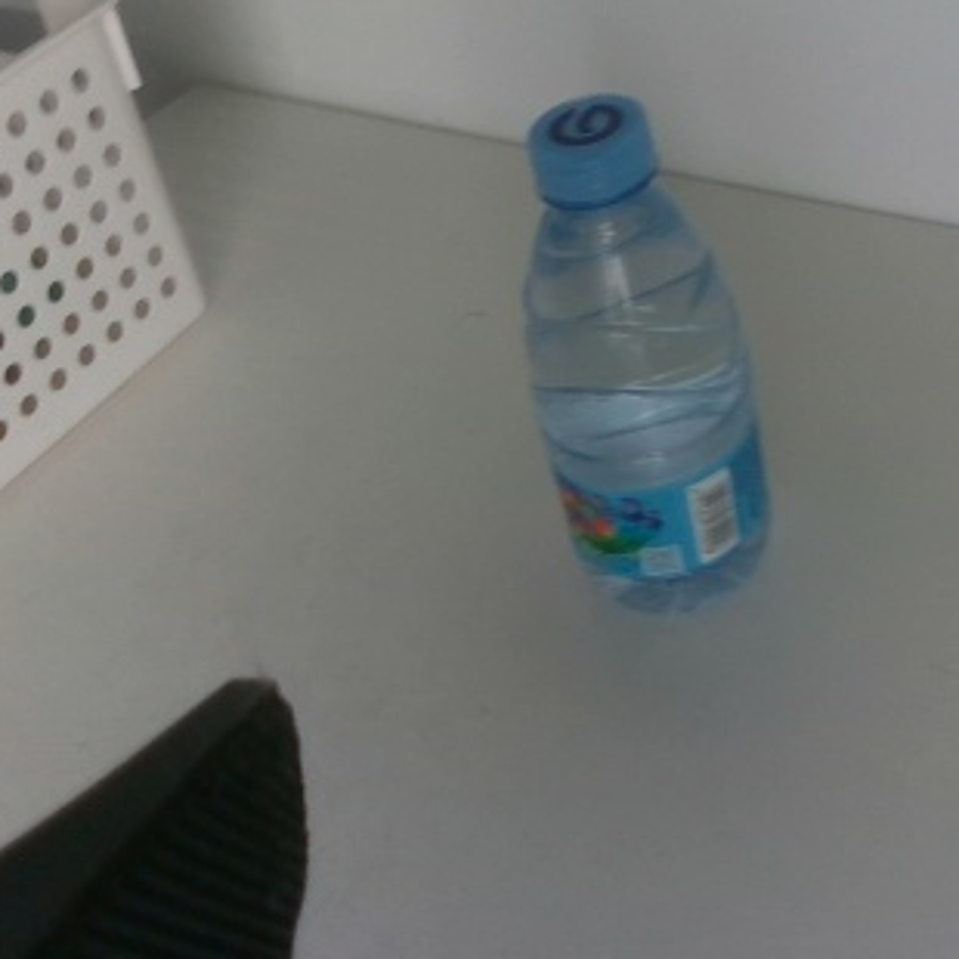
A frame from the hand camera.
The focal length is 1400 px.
(1) Would a 3 cm slot accommodate the bottle seen at x=648, y=375 widthwise?
Options: No | Yes
Solution: No
